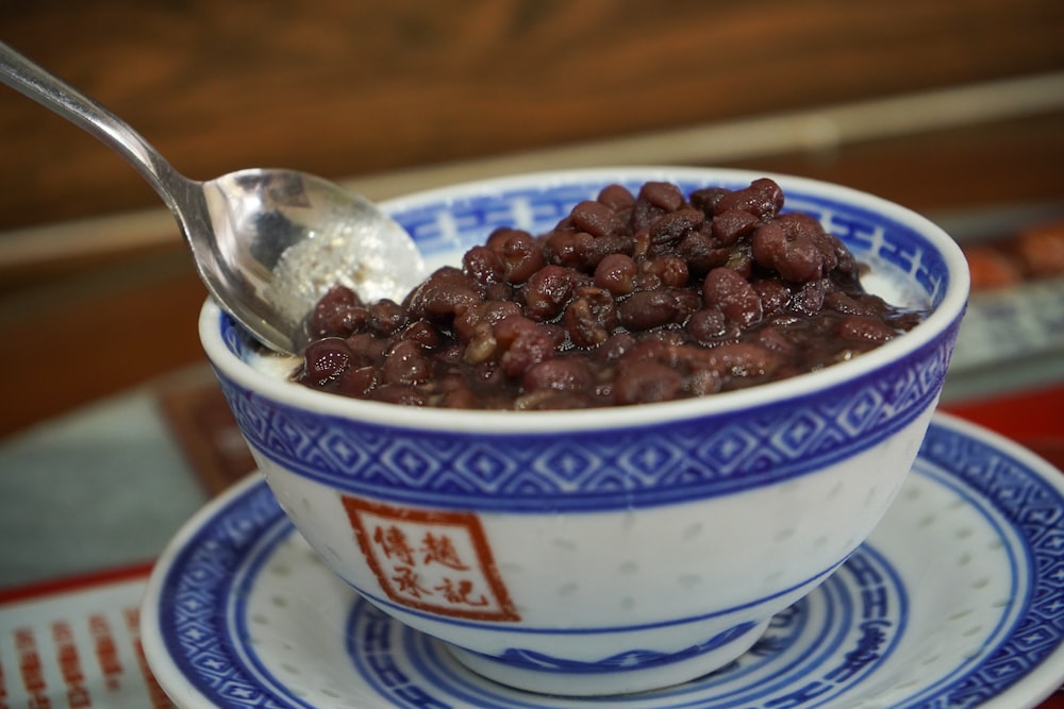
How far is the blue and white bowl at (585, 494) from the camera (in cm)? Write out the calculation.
Endpoints: (198, 322), (962, 322)
True span ≈ 10.3 cm
Span in the image = 962 − 198 = 764 px
Focal length ≈ 2330 px
Depth = focal length × true span ÷ span in the image = 2330 × 10.3 ÷ 764 = 31.4 cm
